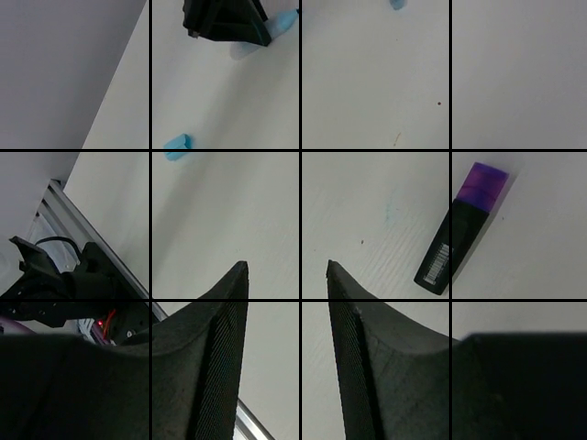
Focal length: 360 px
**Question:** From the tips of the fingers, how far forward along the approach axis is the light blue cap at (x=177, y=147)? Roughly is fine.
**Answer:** Estimated 29 cm.

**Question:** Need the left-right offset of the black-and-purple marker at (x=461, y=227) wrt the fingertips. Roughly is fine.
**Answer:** Roughly 13 cm right.

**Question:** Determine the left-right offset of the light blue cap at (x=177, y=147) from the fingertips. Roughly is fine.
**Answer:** Around 14 cm left.

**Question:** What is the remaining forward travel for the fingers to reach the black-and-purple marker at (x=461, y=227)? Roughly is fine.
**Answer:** Estimated 9 cm.

